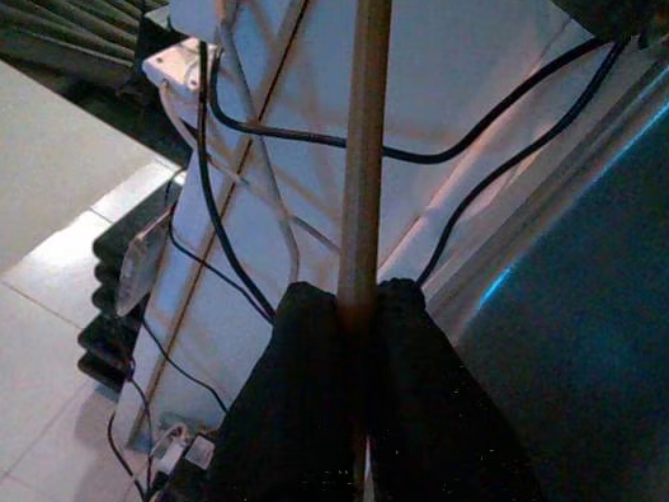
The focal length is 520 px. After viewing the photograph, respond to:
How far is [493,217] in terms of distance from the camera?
0.36 meters

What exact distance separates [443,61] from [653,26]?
0.396 feet

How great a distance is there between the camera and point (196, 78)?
42.2cm

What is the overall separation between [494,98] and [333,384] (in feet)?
1.04

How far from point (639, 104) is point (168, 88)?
1.120ft

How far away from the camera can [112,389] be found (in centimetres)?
84.6

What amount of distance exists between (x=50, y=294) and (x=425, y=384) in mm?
1080

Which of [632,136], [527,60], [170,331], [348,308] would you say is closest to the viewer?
[348,308]

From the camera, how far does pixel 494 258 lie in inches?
12.78

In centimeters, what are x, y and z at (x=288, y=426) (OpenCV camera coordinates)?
(-0.6, 2.1, 6.3)

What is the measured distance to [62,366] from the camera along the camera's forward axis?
0.91 meters

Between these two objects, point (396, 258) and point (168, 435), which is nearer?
point (396, 258)

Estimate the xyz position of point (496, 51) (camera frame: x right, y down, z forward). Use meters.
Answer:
(0.101, -0.125, 0.328)

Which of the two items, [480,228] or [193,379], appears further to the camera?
[193,379]

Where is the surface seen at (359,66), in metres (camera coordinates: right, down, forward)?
(0.005, -0.035, 0.099)

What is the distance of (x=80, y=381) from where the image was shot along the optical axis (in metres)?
0.90

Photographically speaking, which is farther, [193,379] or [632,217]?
[193,379]

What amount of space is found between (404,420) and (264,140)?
14.25 inches

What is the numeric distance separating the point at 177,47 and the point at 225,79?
98 mm

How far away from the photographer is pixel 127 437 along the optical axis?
0.80m

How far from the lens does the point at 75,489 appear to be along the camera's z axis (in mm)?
803

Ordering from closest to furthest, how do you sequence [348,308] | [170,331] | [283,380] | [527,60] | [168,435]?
1. [283,380]
2. [348,308]
3. [527,60]
4. [170,331]
5. [168,435]

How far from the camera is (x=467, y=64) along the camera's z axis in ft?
1.11
